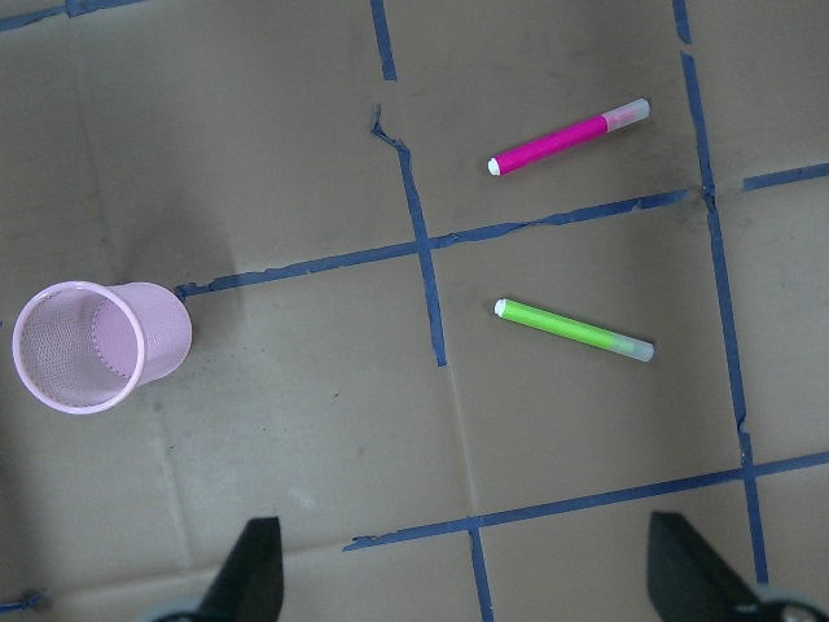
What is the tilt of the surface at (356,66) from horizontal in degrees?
0 deg
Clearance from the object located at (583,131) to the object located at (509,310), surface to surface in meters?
0.10 metres
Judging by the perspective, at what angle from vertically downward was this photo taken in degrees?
5 deg
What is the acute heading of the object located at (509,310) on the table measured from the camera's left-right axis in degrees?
17 deg
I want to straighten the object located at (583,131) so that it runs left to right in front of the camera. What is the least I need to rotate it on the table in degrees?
22 deg
